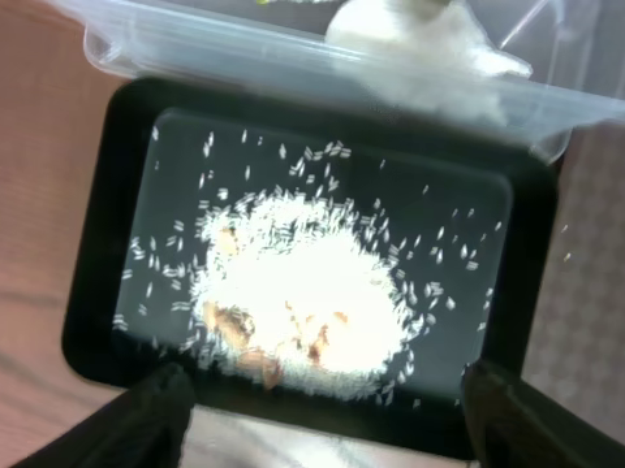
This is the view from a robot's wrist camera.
Q: Taking the spot at [418, 112] as the closer one, how much farther is the spot at [68, 99]? Give it in millimetres.
A: 41 mm
Q: What is the true 3D distance from the spot at [232, 243] to the spot at [524, 277]? Give it in millimetres.
A: 188 mm
Q: How far is the spot at [524, 277] from where the picture was taken? Give it in millimetres.
A: 259 mm
Q: how far away is the spot at [232, 243] from the camera in this shot
Give it in millimetres.
A: 286 mm
Q: distance from the spot at [268, 87] to the spot at [115, 386]? Give it in millimetres.
A: 203 mm
Q: Q: distance between the spot at [68, 99] and the spot at [418, 112]? Give it in millimetres.
A: 239 mm
